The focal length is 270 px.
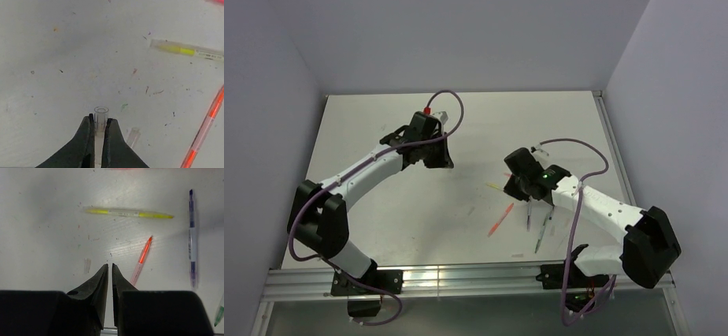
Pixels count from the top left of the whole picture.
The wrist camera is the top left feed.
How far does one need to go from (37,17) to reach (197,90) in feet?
0.67

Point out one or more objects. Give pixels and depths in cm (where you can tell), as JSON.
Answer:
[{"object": "orange pen", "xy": [203, 130], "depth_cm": 34.9}, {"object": "yellow pen", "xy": [198, 51], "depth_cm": 30.8}, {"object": "small cap", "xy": [99, 111]}]

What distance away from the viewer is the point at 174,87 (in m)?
0.31

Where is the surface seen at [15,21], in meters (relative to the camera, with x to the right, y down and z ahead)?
(-0.081, -0.053, 0.228)

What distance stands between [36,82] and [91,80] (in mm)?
53

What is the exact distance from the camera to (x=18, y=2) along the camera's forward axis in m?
0.23

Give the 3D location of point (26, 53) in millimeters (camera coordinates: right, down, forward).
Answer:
(-75, -27, 239)

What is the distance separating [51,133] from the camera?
26.7 cm

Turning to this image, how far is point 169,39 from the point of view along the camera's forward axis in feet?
0.96

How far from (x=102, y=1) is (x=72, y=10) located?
0.03 meters

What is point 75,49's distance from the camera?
0.836 ft

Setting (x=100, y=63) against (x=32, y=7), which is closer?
(x=32, y=7)

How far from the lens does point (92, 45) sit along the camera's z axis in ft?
0.85

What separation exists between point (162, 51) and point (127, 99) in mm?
65

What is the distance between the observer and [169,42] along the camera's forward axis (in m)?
0.29

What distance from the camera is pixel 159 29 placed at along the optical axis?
0.28m

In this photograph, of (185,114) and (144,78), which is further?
(185,114)
